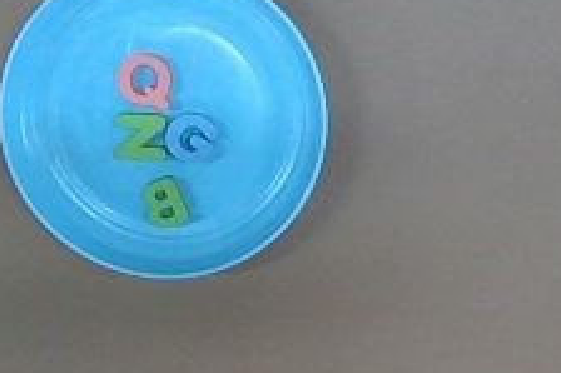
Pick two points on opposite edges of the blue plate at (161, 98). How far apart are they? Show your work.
True size ~ 19.7 cm
Edge pixels: (1, 118), (326, 118)
Size in the image = 326 - 1 = 325 px
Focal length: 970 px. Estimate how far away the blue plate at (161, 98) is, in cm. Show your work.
Depth = focal length * true size / size in the image = 970 * 19.7 / 325 = 58.8 cm
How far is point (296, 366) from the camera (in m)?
0.642
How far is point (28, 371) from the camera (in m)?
0.638
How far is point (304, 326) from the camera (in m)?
0.637
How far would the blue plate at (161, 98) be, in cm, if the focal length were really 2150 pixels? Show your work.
Depth = focal length * true size / size in the image = 2150 * 19.7 / 325 = 130.3 cm
